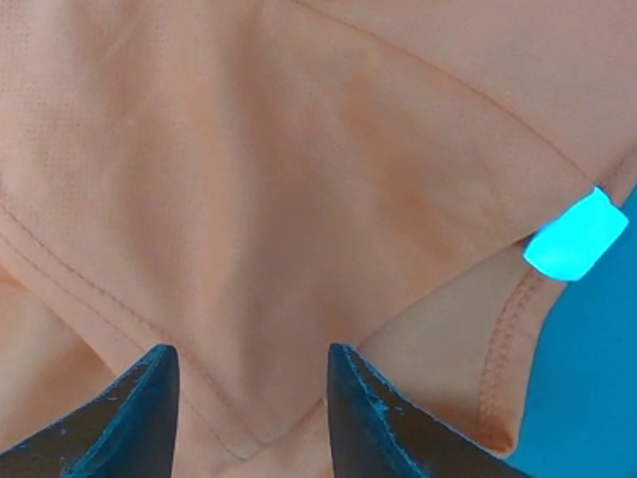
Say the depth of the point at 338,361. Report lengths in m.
~0.133 m
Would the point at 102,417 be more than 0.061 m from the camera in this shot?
Yep
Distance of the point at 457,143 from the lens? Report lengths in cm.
~18.1 cm
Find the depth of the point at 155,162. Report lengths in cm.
~17.4 cm
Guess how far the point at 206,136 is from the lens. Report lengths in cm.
~17.4 cm
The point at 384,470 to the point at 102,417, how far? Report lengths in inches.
~1.7 in
